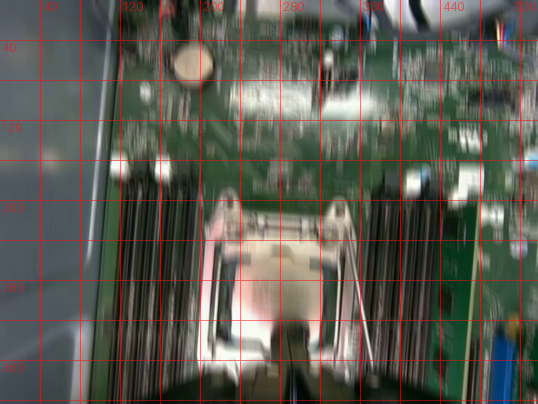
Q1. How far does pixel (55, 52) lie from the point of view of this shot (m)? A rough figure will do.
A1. ~0.13 m

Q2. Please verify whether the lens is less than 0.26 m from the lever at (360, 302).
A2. yes

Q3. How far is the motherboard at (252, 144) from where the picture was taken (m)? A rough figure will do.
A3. ~0.17 m

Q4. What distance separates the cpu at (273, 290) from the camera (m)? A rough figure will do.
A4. ~0.16 m

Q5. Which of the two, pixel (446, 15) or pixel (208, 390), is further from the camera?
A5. pixel (446, 15)

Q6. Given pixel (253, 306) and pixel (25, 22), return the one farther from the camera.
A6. pixel (253, 306)

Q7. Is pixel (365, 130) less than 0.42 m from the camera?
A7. yes

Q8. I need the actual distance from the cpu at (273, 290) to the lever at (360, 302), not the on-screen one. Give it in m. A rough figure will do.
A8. ~0.04 m

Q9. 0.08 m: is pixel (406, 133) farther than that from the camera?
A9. yes

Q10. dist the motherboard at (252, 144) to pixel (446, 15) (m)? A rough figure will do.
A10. ~0.13 m

